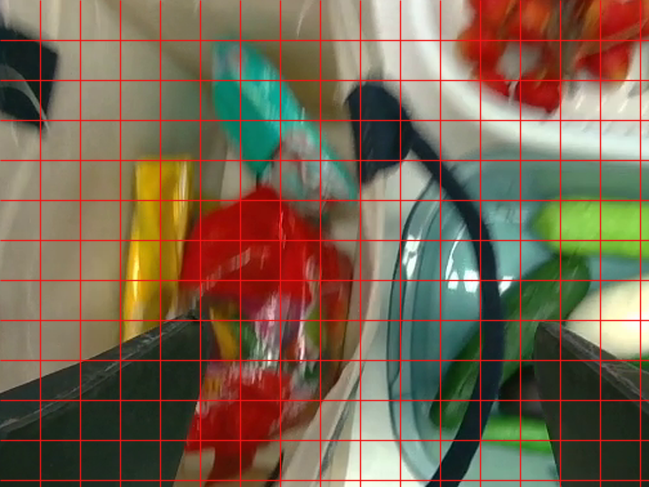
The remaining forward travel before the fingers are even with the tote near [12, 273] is 6.5 centimeters.
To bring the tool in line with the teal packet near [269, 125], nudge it left.
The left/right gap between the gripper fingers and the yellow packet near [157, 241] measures 13.4 centimeters left.
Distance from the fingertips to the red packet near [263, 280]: 19.7 centimeters.
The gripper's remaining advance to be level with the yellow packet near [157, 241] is 13.9 centimeters.
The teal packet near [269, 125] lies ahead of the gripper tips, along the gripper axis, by 19.8 centimeters.
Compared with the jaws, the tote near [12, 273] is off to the left.
